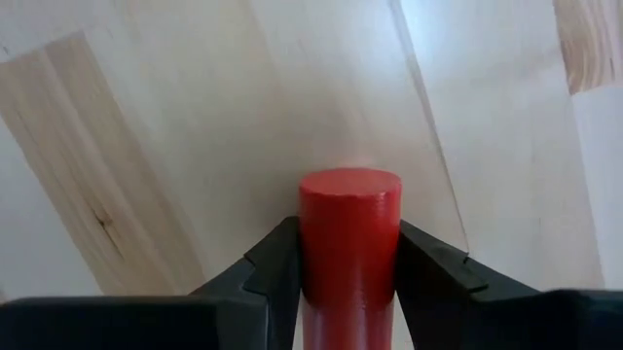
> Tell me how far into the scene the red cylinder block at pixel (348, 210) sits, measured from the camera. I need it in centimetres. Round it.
The camera is 8 cm from the red cylinder block at pixel (348, 210).
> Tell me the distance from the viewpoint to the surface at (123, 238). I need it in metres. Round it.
0.11 m.
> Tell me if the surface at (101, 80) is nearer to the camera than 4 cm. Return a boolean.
False
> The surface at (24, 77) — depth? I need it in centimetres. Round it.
Roughly 10 cm.
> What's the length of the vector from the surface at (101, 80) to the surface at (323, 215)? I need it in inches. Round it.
My estimate is 3 in.
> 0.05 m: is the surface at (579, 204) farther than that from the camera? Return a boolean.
True
